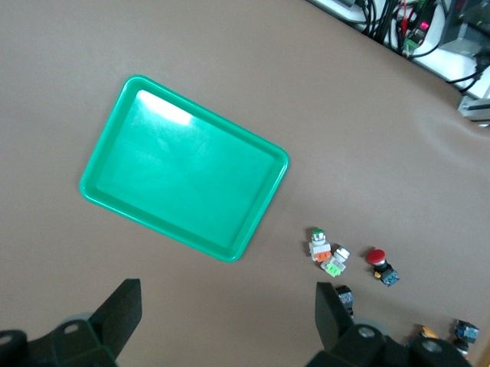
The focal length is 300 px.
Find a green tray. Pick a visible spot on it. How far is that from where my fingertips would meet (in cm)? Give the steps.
Where the fingertips would meet: pixel (228, 298), depth ≈ 16.4 cm
Green tray: pixel (174, 167), depth ≈ 58.1 cm
Forward = object depth - fingertip depth = 58.1 - 16.4 = 41.7 cm
Right of the fingertips ≈ -13.3 cm
Down from the fingertips ≈ -9.9 cm
Distance = √(forward² + right² + down²) = √(41.7² + (-13.3)² + (-9.9)²) = 44.9 cm
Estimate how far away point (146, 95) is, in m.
0.553
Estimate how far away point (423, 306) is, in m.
0.696
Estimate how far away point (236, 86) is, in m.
0.569
